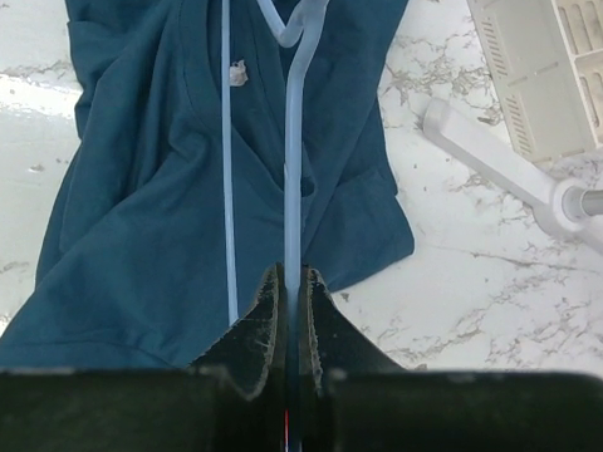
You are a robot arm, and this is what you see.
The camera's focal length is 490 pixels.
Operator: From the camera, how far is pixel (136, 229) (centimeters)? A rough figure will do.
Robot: about 31 centimeters
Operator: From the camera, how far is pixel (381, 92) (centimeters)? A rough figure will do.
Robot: about 45 centimeters
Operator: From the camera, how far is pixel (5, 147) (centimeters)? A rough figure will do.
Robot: about 35 centimeters
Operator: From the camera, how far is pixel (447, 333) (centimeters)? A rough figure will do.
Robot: about 46 centimeters
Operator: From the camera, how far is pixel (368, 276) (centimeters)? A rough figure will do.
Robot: about 43 centimeters
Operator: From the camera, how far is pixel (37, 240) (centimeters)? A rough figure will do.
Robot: about 35 centimeters
